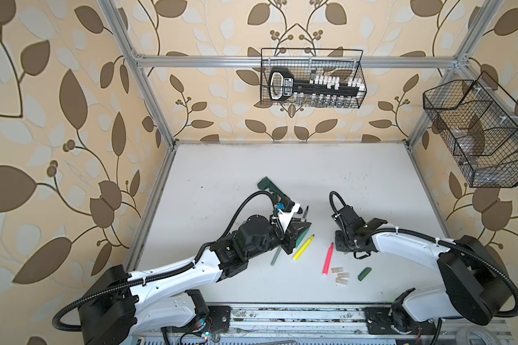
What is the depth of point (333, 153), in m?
1.213
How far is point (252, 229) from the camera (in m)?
0.568
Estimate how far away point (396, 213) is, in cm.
98.2
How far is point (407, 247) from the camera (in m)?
0.540
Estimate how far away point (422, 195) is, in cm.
104.1
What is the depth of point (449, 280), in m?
0.455
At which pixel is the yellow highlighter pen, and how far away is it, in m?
(304, 247), 0.892 m
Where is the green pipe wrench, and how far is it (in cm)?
(265, 184), 105.3 cm
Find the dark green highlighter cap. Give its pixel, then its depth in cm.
(364, 273), 83.4 cm
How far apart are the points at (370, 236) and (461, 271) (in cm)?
20.4
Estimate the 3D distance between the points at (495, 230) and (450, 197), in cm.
21.2
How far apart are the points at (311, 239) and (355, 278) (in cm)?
18.9
